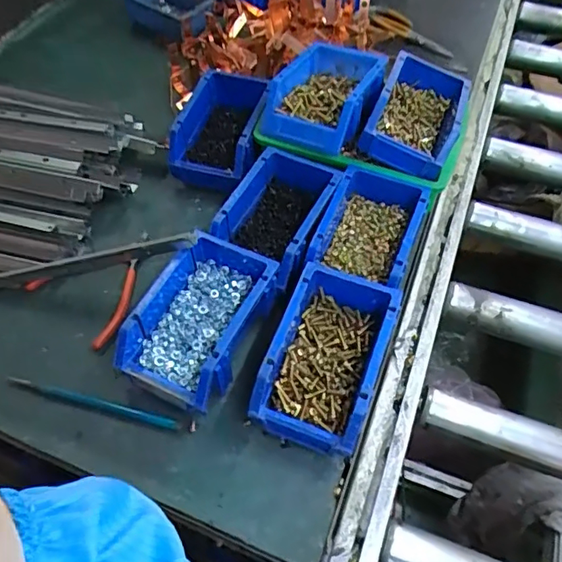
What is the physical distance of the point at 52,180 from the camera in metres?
0.640

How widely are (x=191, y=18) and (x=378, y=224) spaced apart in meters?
0.488

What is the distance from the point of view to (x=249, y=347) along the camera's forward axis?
21.39 inches

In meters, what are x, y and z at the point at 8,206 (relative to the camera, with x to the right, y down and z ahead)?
(-0.330, -0.090, 0.626)

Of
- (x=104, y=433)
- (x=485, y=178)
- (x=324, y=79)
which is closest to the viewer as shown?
(x=104, y=433)

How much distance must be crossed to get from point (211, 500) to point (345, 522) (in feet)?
0.405

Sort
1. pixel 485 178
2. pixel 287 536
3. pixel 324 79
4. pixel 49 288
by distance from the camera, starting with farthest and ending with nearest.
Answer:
pixel 485 178 → pixel 324 79 → pixel 49 288 → pixel 287 536

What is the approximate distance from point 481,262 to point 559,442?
104.2 cm

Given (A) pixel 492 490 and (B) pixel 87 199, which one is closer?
(B) pixel 87 199

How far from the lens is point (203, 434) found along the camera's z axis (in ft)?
1.642

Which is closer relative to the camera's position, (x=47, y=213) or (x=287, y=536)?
(x=287, y=536)

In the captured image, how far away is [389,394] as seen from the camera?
547 millimetres

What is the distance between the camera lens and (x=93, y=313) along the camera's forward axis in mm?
604

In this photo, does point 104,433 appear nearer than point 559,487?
Yes

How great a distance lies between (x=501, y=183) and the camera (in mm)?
1455

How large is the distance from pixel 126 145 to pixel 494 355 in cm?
111.5

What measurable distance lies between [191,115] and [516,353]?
1066 mm

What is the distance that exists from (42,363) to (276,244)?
11.30 inches

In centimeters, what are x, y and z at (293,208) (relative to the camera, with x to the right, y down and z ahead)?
(1.6, -9.1, 64.8)

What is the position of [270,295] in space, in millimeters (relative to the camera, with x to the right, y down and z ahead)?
(-11, 15, 535)

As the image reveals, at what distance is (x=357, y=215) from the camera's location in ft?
2.011

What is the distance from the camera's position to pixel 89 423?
500mm

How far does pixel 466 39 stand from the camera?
0.896 meters
